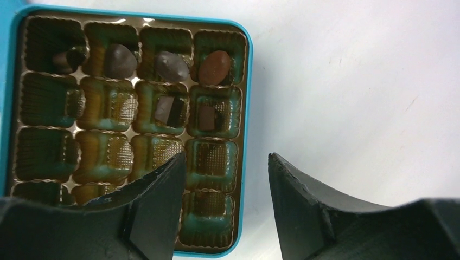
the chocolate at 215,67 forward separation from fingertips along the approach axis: 8.3cm
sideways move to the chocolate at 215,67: 1.0cm to the left
